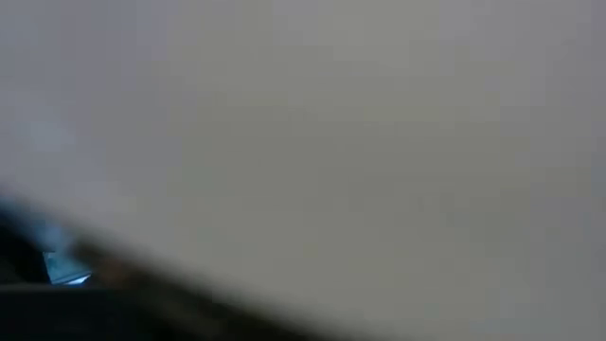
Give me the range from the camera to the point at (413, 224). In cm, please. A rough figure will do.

about 5 centimetres

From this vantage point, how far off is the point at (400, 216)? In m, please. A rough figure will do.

about 0.05 metres

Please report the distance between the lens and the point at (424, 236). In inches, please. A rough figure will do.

about 2 inches

